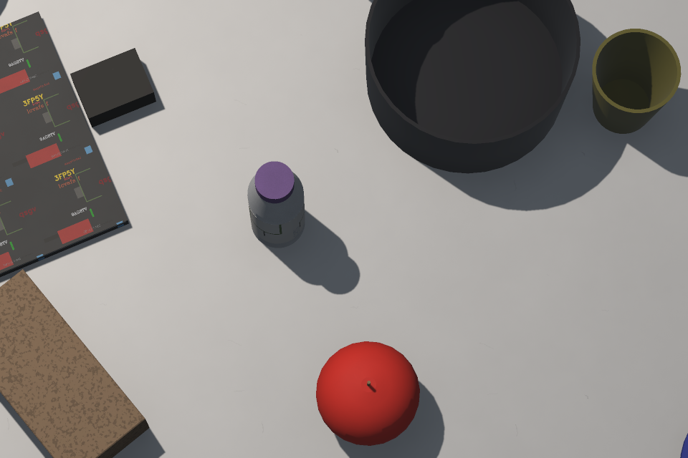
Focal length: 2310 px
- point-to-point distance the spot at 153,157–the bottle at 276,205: 17 cm
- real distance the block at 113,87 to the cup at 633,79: 43 cm
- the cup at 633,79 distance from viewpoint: 190 cm
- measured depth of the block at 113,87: 188 cm
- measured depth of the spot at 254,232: 187 cm
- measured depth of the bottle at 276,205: 177 cm
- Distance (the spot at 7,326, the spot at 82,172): 15 cm
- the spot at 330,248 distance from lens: 188 cm
